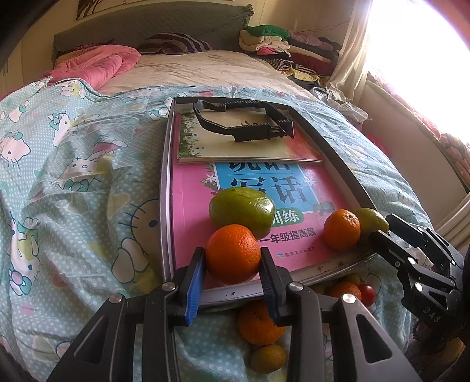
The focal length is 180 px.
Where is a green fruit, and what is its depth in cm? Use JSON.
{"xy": [248, 207], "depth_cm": 13.5}
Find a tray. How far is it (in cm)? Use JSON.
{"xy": [333, 174], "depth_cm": 23.1}
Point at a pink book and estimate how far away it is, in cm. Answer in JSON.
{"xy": [304, 194], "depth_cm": 20.2}
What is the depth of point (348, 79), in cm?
112.5
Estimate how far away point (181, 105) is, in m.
0.27
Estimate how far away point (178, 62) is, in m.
0.66
